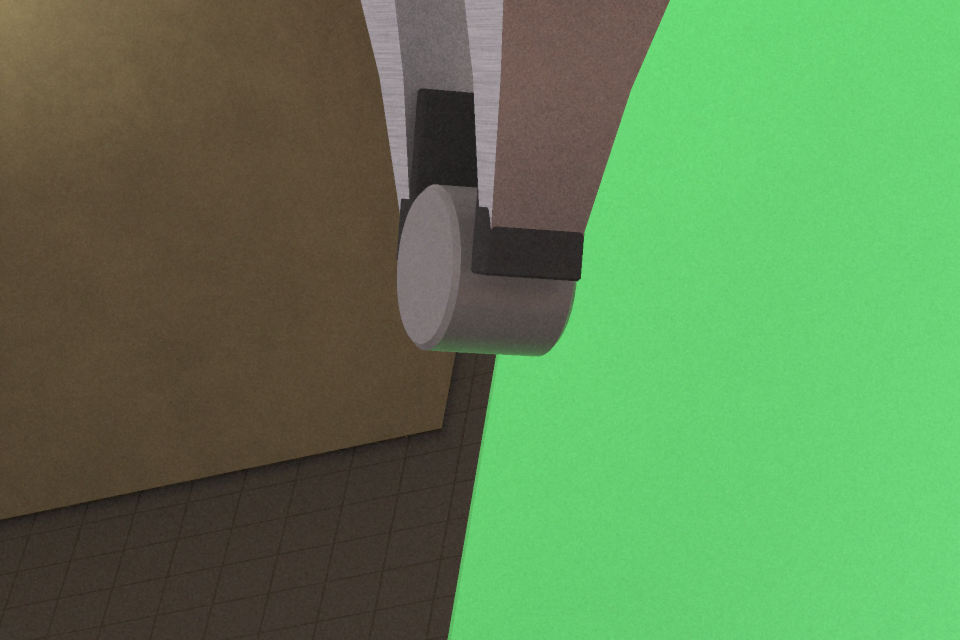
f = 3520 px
The segment joining the surface at (920, 267) and the cylinder located at (467, 297) has a length of 44.7 centimeters.
Looking through the camera, the cylinder located at (467, 297) is about 62.5 centimeters away.
Between the surface at (444, 309) and the surface at (77, 624), the one lying at greater depth is the surface at (77, 624).
The range offset of the surface at (349, 226) beyond the surface at (920, 267) is 158.0 centimeters.
The actual distance between the surface at (172, 115) and the surface at (598, 57) is close to 199.7 centimeters.
